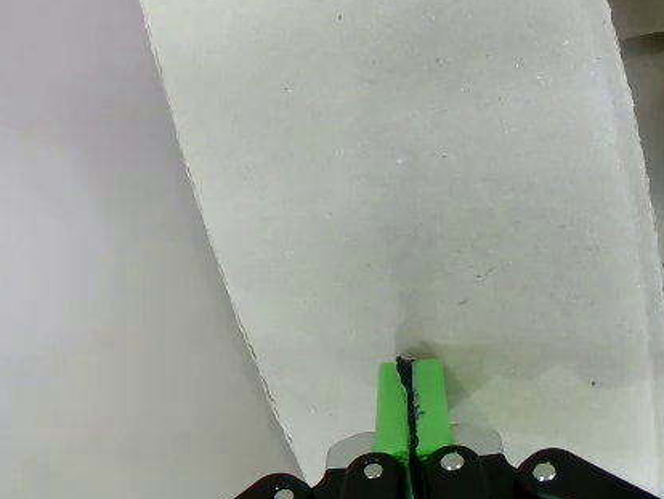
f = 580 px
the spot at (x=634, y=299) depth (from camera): 0.14m.
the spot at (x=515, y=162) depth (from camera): 0.14m.
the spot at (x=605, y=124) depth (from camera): 0.13m.
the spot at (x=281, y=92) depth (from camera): 0.14m.
